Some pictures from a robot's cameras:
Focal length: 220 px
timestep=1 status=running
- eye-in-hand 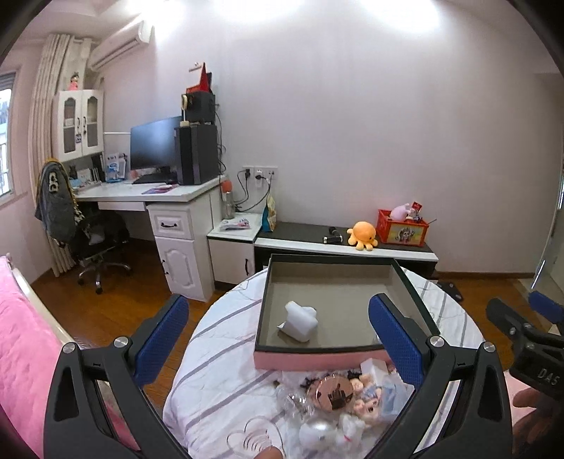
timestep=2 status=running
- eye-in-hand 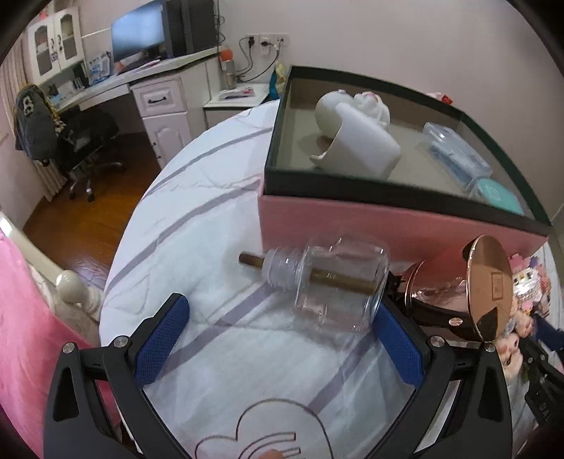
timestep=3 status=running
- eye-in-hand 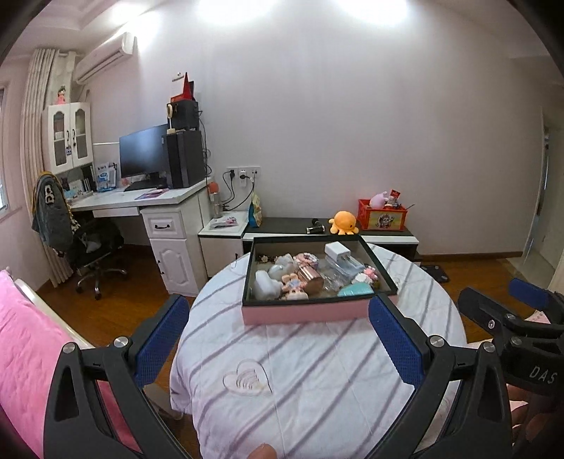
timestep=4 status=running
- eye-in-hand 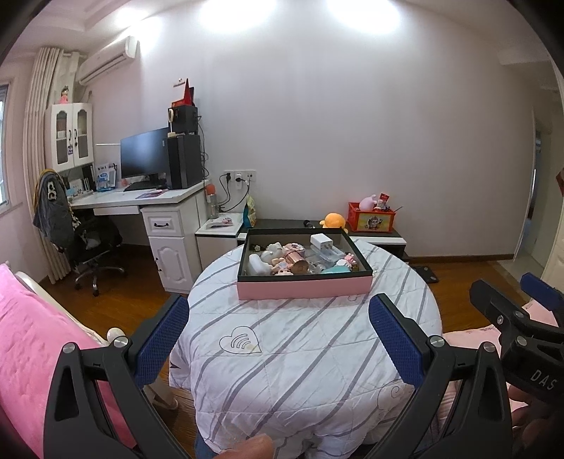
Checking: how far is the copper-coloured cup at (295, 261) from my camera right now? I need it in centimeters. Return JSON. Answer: {"answer_cm": 48}
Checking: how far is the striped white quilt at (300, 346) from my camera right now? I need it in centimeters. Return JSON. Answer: {"answer_cm": 32}
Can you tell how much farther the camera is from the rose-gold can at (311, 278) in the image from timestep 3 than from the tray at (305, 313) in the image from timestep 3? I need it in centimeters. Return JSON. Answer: {"answer_cm": 6}
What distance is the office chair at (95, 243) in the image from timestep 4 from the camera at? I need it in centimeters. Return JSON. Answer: {"answer_cm": 130}
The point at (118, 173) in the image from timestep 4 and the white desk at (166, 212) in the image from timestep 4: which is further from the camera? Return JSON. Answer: {"answer": "point at (118, 173) in the image from timestep 4"}
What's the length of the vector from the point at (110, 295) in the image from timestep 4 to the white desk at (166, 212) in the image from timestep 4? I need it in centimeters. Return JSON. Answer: {"answer_cm": 95}
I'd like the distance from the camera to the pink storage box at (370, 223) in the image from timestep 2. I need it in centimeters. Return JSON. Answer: {"answer_cm": 10}
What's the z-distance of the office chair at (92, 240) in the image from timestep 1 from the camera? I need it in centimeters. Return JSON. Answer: {"answer_cm": 119}
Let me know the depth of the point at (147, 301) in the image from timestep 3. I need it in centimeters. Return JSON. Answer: {"answer_cm": 134}
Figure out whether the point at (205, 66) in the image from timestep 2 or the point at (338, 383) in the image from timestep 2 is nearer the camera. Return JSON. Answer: {"answer": "point at (338, 383) in the image from timestep 2"}
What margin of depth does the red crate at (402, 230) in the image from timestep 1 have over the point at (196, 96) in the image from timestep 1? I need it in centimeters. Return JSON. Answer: {"answer_cm": 18}
